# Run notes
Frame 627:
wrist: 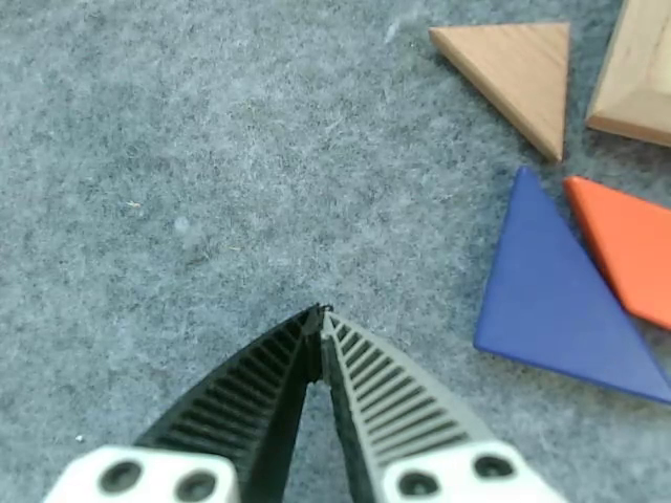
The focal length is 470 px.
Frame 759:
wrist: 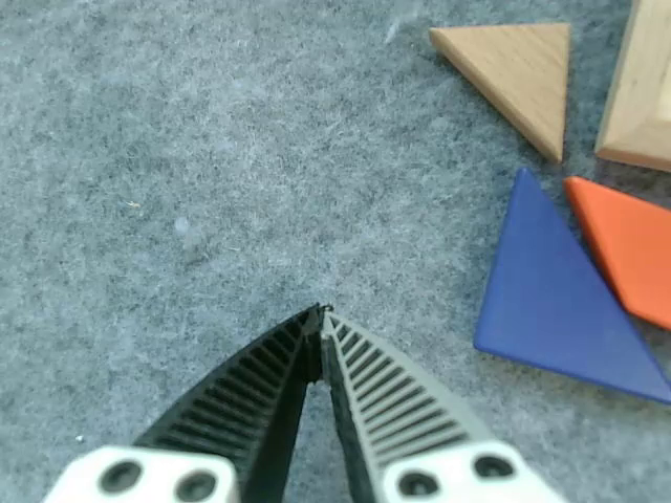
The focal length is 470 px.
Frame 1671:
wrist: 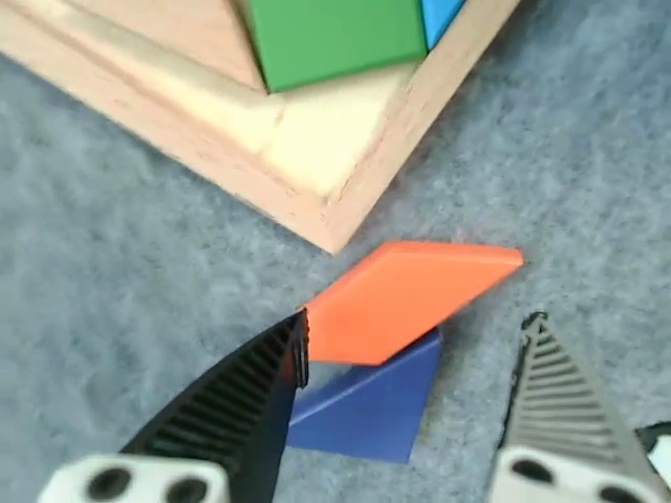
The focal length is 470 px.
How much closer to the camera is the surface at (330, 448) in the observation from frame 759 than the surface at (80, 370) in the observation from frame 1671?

0.027 m

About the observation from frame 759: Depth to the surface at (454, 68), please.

0.132 m

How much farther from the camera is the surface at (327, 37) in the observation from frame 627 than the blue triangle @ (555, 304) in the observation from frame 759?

0.028 m

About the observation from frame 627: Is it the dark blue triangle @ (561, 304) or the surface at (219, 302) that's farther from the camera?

the surface at (219, 302)

